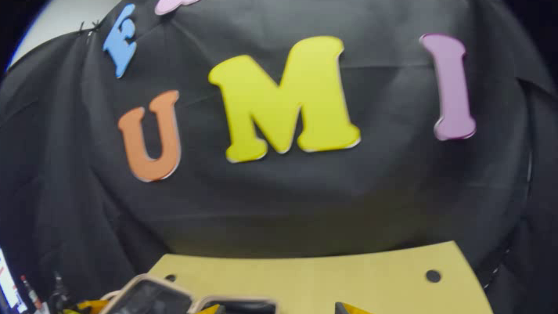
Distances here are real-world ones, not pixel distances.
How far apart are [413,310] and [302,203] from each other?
44.9 cm

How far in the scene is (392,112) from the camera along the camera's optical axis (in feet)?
1.954

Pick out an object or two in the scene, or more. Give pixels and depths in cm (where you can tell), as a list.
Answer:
- lit screen [5,278]
- wooden table [370,282]: 57.7 cm

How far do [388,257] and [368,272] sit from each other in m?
0.093

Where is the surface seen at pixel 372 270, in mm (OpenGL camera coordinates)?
(270, -347, -623)

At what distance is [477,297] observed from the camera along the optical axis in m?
0.397

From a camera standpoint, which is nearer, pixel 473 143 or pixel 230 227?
pixel 473 143

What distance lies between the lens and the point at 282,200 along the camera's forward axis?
0.732m

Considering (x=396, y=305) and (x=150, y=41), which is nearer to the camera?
(x=396, y=305)

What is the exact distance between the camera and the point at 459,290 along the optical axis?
44.4 centimetres

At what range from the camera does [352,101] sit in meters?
0.616

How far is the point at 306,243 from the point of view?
758mm

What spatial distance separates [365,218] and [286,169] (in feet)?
0.902

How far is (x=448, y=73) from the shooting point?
530 mm

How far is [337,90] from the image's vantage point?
0.617m

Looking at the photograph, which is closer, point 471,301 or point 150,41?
point 471,301

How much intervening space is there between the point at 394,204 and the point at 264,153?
1.299 feet

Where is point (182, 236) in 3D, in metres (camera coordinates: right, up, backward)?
(-0.357, -0.313, -0.856)
